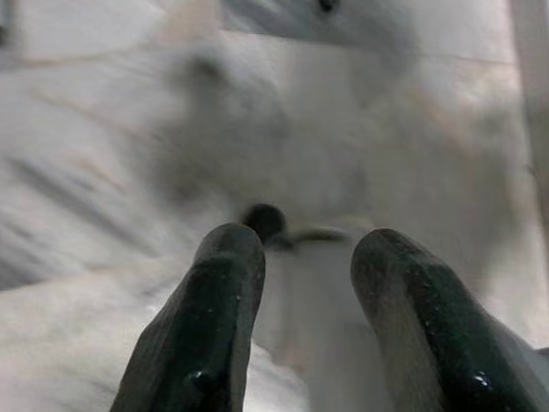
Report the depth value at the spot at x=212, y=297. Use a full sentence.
In camera coordinates, the spot at x=212, y=297 has a depth of 0.065 metres.
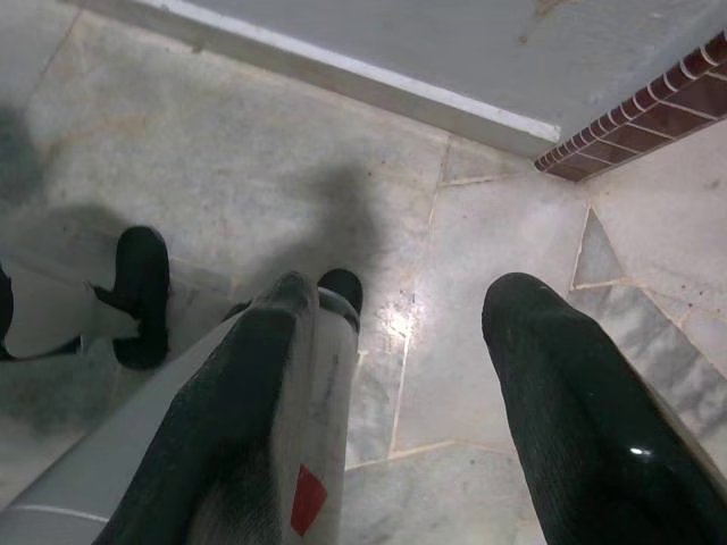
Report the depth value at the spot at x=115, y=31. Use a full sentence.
In camera coordinates, the spot at x=115, y=31 has a depth of 0.651 metres.
